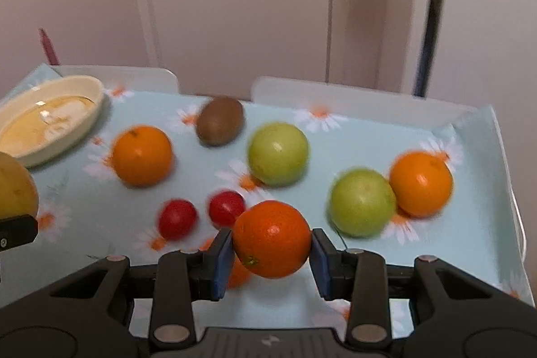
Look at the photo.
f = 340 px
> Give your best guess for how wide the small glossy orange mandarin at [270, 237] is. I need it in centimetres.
3.1 cm
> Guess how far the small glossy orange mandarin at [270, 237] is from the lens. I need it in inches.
4.9 in
